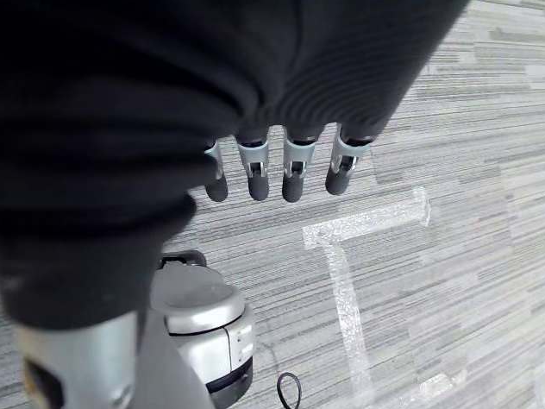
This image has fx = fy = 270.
Input: Find out if pixel 334,337 is farther than 50 inches from the camera
Output: no
Input: Let me know the depth of pixel 378,389. Give it in inches. No need to be exact.
Output: 26 inches
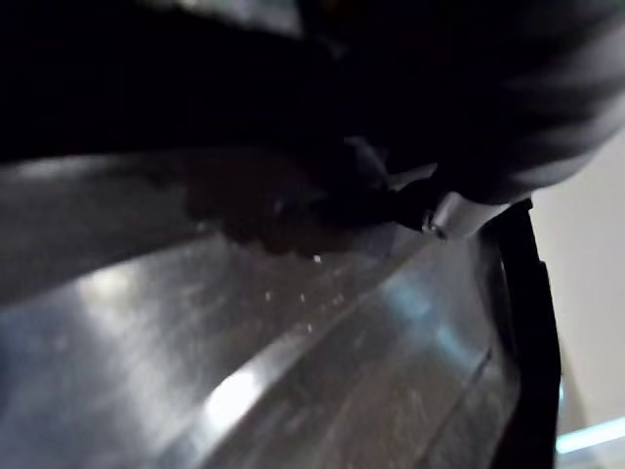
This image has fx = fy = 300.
Input: Find out if pixel 359,350 is farther than 9 inches from the camera
Output: no
Input: Let me know the depth of pixel 385,299. Give it in inches. No need to be exact.
Output: 4 inches
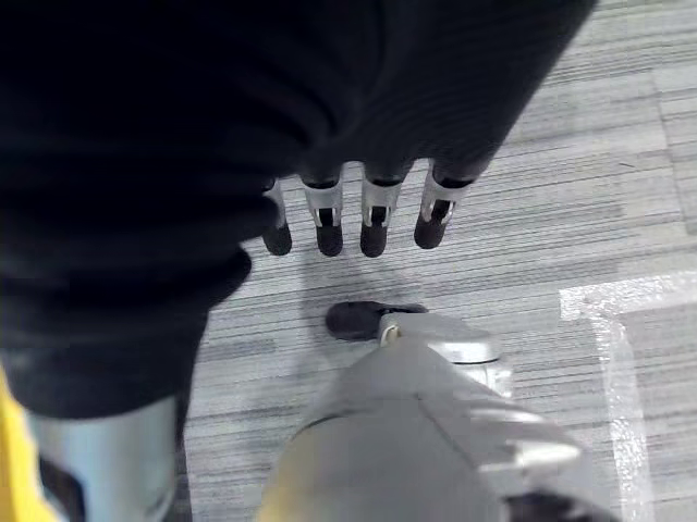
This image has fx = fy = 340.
Input: Find out if pixel 577,364 is farther than 14 inches from the camera
Output: yes
Input: Let me know the depth of pixel 630,481. Give it in inches. No need to be exact.
Output: 22 inches
